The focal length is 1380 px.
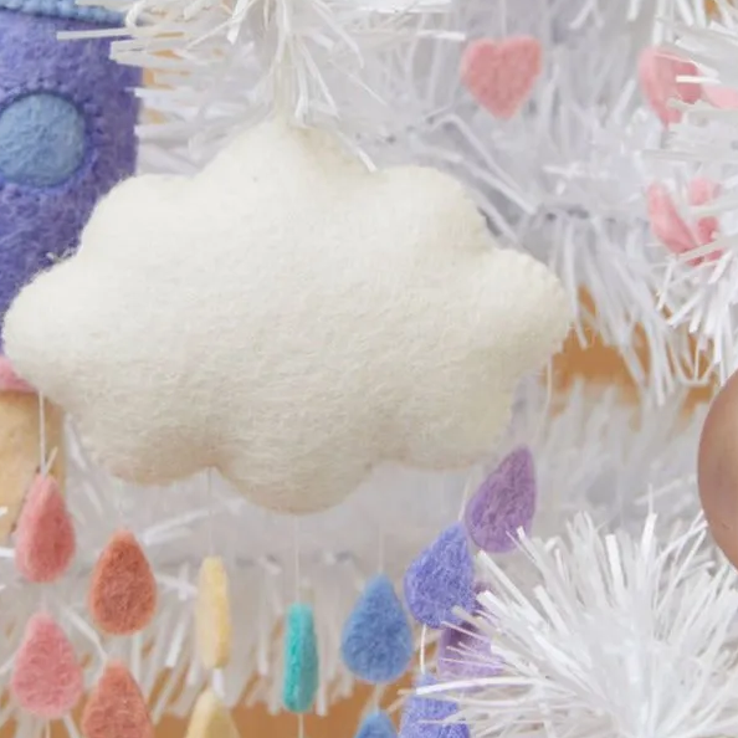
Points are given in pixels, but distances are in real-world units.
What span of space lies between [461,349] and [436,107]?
0.19 metres

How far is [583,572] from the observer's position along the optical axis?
1.26ft

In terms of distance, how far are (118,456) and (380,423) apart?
0.08 m

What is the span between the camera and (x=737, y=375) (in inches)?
16.0

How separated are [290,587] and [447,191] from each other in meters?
0.22

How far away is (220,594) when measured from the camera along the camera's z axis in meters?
0.45

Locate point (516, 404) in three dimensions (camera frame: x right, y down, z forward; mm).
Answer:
(61, 15, 578)

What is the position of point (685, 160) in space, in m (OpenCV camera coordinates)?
(0.09, -0.06, 0.39)

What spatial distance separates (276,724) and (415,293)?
1.78 feet

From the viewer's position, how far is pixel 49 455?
18.1 inches

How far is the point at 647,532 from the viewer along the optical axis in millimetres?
378

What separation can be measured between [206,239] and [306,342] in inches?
1.6

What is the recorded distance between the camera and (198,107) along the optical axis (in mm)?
490

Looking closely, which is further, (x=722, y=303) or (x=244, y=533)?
(x=244, y=533)

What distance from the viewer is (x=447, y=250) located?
15.3 inches

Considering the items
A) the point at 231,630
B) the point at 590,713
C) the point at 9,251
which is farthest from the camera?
the point at 231,630

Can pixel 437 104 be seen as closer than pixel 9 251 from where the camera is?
No

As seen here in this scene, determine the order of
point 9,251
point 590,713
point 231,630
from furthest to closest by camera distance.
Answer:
point 231,630 → point 9,251 → point 590,713

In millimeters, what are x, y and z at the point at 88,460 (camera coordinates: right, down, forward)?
(-110, 36, 537)

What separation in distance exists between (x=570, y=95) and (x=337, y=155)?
188 mm

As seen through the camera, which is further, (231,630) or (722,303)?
(231,630)

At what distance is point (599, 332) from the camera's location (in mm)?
576

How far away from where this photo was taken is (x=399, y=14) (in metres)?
0.40
